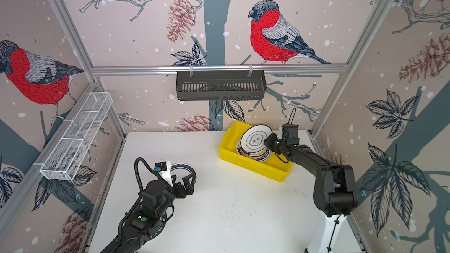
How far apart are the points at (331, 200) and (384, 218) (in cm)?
42.8
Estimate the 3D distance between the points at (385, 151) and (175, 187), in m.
0.790
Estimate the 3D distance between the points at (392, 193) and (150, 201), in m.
0.851
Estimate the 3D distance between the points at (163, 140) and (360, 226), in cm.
109.8
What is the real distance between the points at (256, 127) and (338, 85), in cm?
45.7
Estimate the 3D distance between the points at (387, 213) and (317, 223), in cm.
36.6
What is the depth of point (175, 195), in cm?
70.0
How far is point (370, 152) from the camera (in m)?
0.828
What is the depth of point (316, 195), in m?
0.591
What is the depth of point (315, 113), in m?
1.200
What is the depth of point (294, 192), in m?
0.997
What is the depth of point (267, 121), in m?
1.200
